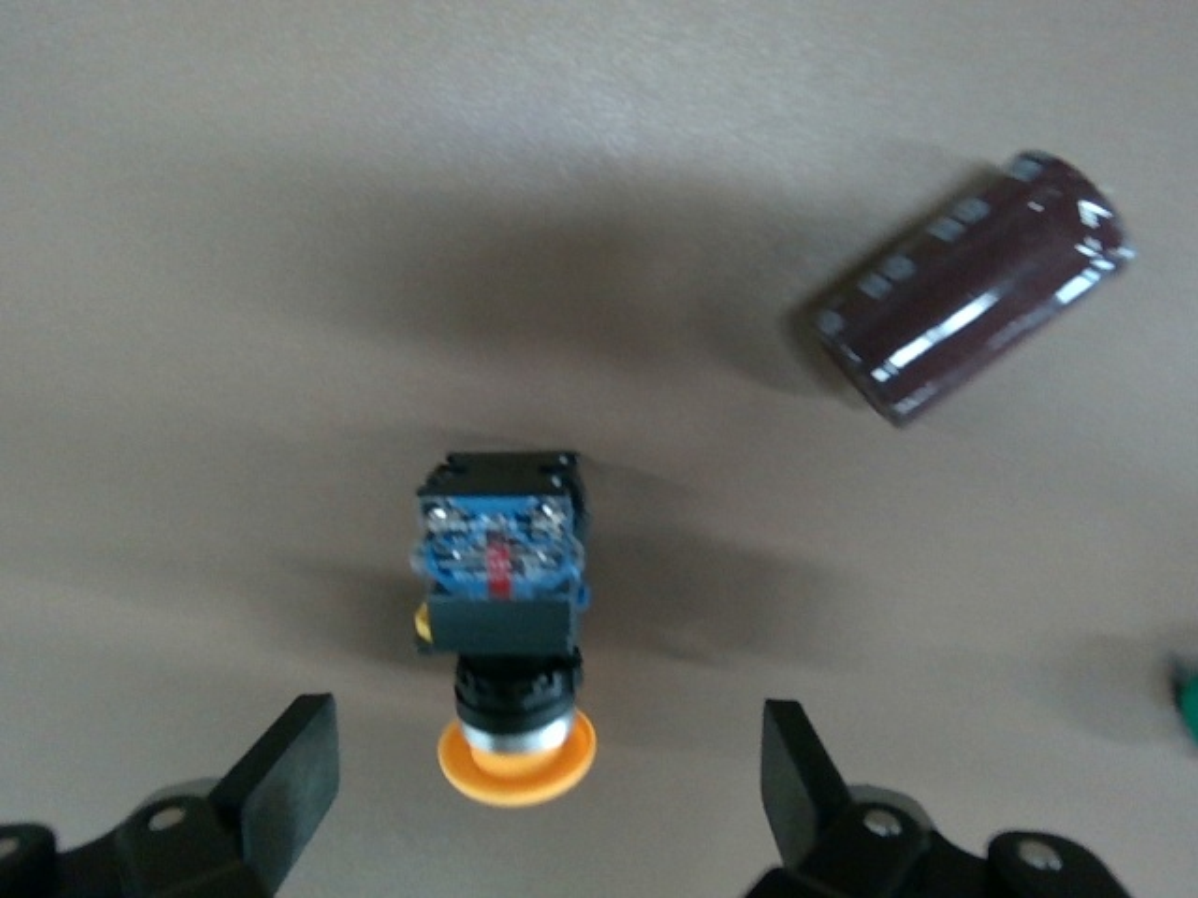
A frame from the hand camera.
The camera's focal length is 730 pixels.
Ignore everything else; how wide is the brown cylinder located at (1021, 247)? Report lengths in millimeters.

About 28 millimeters.

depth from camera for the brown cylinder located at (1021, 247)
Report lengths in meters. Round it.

About 0.13 meters.

